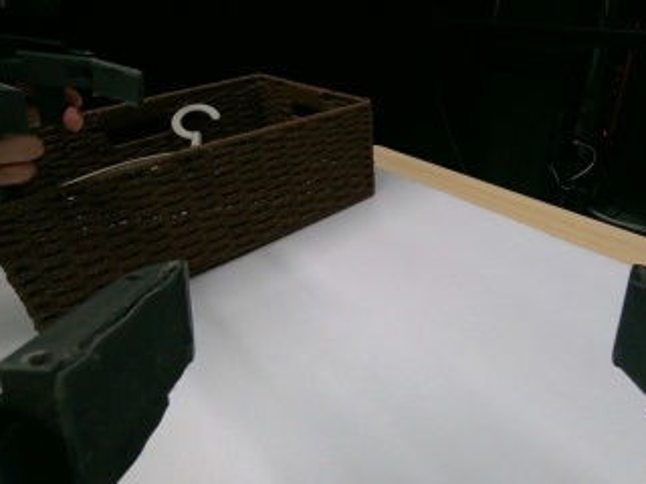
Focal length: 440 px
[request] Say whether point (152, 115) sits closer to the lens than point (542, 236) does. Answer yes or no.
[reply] no
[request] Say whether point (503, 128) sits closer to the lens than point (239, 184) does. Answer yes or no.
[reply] no
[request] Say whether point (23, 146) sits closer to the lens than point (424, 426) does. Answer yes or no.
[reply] no
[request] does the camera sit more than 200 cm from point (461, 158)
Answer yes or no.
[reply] no
